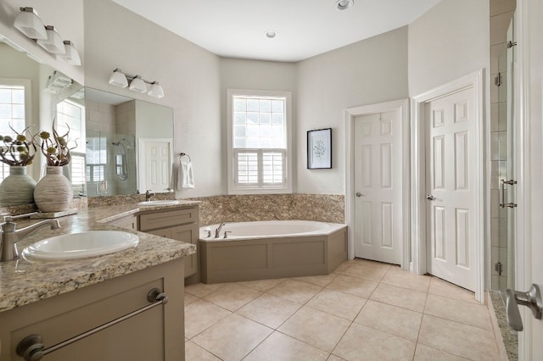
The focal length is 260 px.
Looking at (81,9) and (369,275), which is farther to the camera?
(369,275)

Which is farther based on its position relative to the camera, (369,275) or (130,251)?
(369,275)

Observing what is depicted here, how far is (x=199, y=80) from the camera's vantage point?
355 centimetres

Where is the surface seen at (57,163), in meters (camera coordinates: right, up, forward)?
(-1.55, 0.13, 1.88)

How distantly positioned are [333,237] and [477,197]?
1485 mm

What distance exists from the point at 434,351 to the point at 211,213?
2769 millimetres

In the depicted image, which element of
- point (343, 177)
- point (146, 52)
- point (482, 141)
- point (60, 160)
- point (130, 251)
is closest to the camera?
point (130, 251)

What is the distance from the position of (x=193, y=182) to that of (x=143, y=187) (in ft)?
1.89

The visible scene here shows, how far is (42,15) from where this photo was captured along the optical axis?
192 centimetres

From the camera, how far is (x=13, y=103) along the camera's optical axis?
1565mm

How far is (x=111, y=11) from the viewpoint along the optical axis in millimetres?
2641

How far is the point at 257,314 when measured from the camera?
2.17 m

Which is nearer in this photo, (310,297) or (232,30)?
(310,297)

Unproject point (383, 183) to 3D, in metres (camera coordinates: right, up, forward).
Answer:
(1.44, -0.04, 3.36)

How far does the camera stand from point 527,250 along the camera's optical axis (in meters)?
0.62

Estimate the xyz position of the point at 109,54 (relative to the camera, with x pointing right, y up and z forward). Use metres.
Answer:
(-1.64, 1.27, 2.63)

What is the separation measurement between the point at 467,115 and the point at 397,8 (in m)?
1.36

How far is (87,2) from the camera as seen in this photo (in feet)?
8.07

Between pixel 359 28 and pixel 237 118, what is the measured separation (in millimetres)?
1943

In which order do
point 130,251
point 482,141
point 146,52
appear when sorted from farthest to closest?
point 146,52
point 482,141
point 130,251

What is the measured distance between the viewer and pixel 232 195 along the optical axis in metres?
3.79

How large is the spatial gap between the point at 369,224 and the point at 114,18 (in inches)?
149

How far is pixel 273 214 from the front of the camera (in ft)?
12.7
